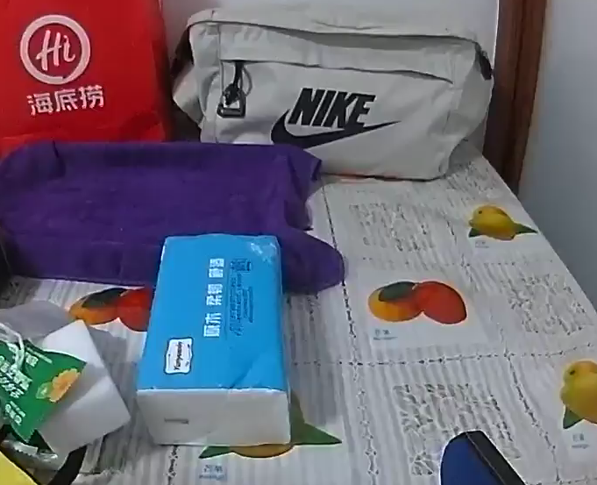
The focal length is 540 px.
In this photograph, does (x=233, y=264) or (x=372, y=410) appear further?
(x=233, y=264)

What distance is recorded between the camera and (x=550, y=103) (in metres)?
0.70

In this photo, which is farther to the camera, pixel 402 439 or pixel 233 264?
pixel 233 264

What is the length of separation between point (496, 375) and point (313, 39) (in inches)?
15.74

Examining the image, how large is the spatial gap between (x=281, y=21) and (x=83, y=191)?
294 millimetres

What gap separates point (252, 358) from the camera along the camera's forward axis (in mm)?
309

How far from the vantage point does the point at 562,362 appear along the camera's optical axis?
15.23 inches

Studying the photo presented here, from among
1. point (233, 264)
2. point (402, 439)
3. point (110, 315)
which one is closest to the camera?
point (402, 439)

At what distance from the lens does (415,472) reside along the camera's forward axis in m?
0.31

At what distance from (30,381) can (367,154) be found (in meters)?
0.44

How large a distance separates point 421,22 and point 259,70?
202mm

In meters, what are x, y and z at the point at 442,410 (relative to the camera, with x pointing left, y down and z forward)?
(-0.101, 0.112, 0.347)

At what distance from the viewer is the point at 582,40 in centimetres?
60.0

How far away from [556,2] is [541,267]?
1.318ft

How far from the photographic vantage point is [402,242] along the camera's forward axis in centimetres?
51.2

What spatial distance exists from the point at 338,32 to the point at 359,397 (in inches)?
15.75

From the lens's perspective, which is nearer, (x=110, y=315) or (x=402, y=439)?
(x=402, y=439)

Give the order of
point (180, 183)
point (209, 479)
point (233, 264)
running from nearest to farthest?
1. point (209, 479)
2. point (233, 264)
3. point (180, 183)

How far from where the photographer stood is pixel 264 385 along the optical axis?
296 millimetres

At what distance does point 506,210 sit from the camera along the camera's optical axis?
0.58 m

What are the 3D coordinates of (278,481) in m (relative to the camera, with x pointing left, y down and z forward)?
(0.009, 0.141, 0.299)

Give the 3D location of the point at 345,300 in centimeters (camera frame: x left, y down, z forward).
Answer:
(-3.9, 4.7, 43.9)

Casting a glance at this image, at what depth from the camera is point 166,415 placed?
30.0 cm
